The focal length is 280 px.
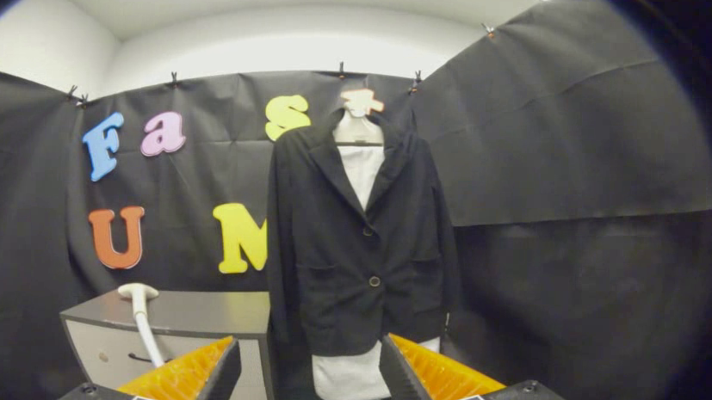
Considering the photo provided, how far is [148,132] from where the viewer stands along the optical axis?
925 mm

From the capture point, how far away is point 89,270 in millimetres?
744

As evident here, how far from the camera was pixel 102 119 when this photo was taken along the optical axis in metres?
0.847

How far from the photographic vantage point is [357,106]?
1194 millimetres

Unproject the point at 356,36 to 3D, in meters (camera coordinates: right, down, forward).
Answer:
(0.045, -1.054, 1.285)

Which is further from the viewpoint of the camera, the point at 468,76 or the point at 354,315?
the point at 468,76

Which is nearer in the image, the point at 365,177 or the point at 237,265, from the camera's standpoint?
the point at 365,177

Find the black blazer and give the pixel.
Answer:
(358,245)

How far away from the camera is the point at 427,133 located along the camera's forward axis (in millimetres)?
1106

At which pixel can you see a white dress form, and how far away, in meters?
[358, 169], 0.658 meters

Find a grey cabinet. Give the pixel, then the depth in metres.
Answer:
(168,323), 0.410 metres

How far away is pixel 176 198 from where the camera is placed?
0.940 meters

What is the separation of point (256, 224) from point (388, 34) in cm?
140.8

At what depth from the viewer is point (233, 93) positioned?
3.470 ft

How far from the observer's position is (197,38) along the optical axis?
1073 millimetres

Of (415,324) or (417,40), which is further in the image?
(417,40)

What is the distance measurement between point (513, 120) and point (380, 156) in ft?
1.532

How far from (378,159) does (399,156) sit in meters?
0.055

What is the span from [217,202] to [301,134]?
0.557 meters

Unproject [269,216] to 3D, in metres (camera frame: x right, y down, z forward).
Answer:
(-0.201, 0.042, 0.629)
